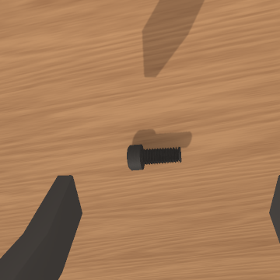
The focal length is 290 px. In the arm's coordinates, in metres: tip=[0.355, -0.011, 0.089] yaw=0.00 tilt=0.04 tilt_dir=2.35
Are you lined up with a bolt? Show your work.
Bolt: at (151, 156)
Where the gripper would land: (178, 128)
Gap right in the picture ≈ -0.016 m
Gap up in the picture ≈ -0.012 m
Picture right, in the arm's axes = (cos(yaw), sin(yaw)) = (cos(0.00), sin(0.00)) = (1.000, 0.000)
Picture up, in the arm's axes = (-sin(yaw), cos(yaw)) = (0.000, 1.000)
Move = gap right · picture right + gap up · picture up = -0.016 · (1.000, 0.000) + (-0.012) · (0.000, 1.000) = (-0.016, -0.012) m
Goal = tip + move = (0.355, -0.011) + (-0.016, -0.012) = (0.339, -0.023) m
Distance to move = √((-0.016)² + (-0.012)²) = 0.02000 m
Lined up (within 0.02 m)? 0.02000 ≥ 0.02, so no
